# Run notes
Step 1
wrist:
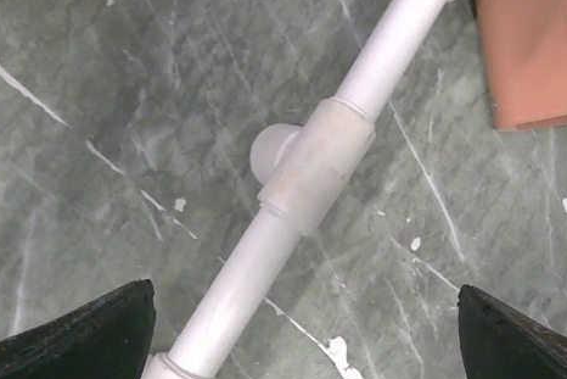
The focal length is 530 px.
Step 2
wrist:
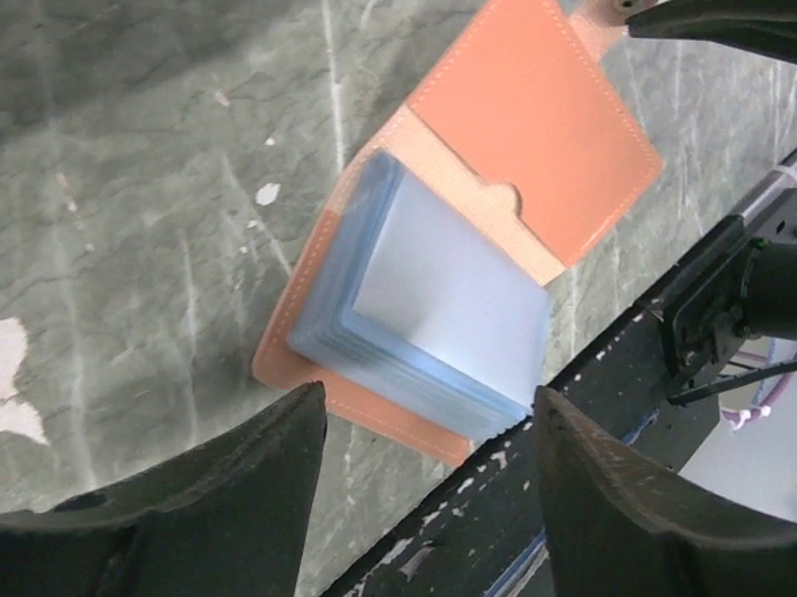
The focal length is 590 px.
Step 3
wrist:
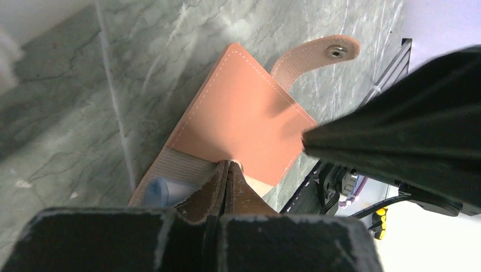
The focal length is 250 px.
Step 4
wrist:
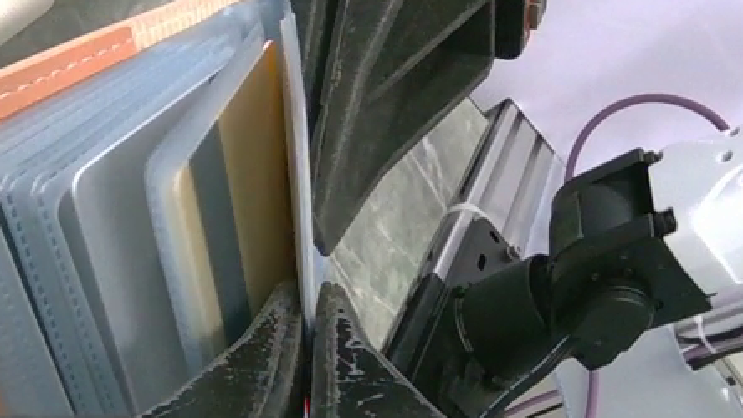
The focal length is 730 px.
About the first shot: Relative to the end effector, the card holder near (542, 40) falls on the right.
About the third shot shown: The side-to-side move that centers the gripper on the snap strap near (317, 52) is 0.05 m right.
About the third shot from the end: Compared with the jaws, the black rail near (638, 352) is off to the right.
